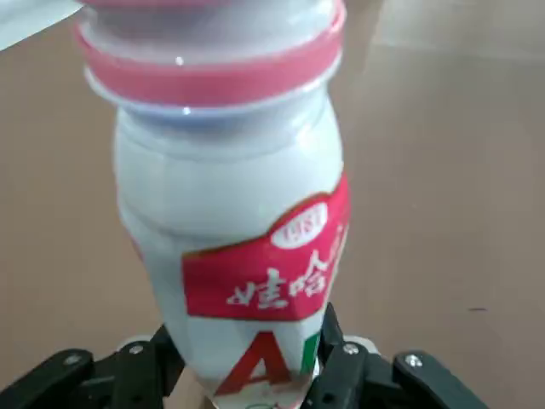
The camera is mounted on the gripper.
The distance from the camera to the spot at pixel (397, 359) exceeds that to the pink cap @ (213, 81) by 5.7 centimetres.
Measured from the camera, the farther of the spot at pixel (364, 271) and the pink-red label @ (272, 271) is the spot at pixel (364, 271).
The spot at pixel (364, 271) lies at a distance from the pink cap @ (213, 81) of about 20.3 centimetres.
The picture puts the spot at pixel (60, 341) at a depth of 20.2 centimetres.
